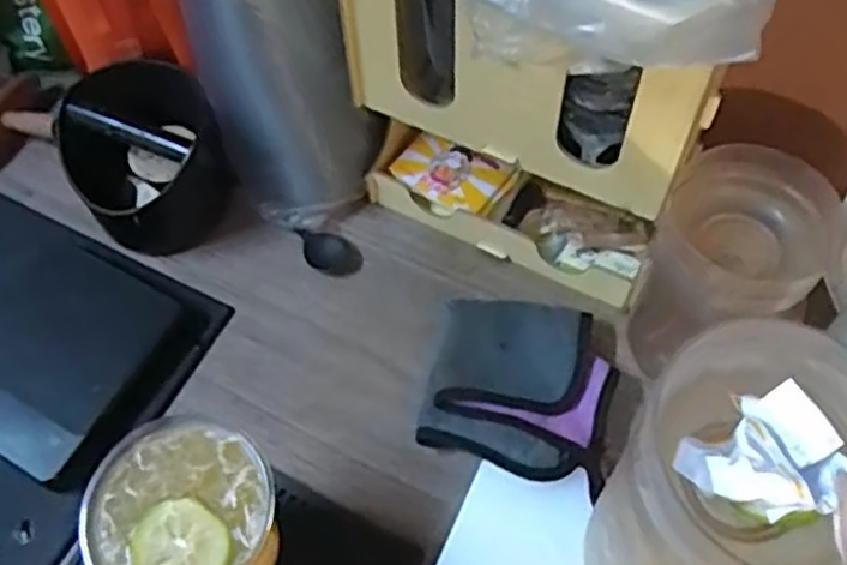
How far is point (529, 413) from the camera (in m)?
0.551
